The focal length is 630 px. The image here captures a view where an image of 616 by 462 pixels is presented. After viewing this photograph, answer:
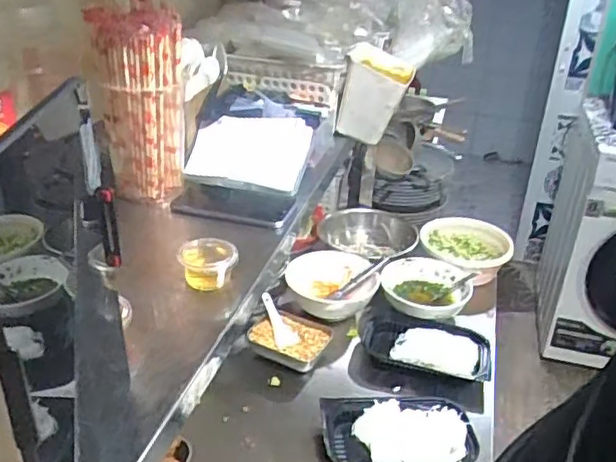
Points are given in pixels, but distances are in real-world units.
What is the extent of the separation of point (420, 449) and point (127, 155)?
590mm

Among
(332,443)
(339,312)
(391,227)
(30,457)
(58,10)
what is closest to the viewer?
(30,457)

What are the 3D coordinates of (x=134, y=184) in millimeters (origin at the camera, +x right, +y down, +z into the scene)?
(-219, -59, 791)

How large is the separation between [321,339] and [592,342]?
69.98 inches

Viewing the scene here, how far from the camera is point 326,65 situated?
3.144ft

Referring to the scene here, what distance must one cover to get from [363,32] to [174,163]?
0.473m

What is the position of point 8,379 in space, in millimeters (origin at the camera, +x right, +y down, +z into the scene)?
(-136, 68, 286)

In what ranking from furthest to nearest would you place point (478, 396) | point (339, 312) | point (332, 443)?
point (339, 312)
point (478, 396)
point (332, 443)

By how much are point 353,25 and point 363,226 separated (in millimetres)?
526

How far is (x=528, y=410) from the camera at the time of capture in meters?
2.292

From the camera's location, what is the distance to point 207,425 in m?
0.963

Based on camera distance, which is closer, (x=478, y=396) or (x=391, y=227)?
(x=478, y=396)

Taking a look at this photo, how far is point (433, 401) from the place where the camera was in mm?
1015

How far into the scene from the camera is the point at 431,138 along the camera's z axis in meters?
2.268

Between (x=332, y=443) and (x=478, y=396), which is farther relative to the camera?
(x=478, y=396)

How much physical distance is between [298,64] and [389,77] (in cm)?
15.2

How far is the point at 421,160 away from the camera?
168.5 centimetres

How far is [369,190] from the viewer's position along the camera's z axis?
1675 mm

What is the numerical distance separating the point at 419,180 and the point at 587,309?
126.3cm

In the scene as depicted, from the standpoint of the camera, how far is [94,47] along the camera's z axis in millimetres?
703

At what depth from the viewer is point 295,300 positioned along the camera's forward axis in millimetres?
1191

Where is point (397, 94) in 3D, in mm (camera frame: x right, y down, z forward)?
(144, -220, 1012)

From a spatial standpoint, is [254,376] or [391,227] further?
[391,227]
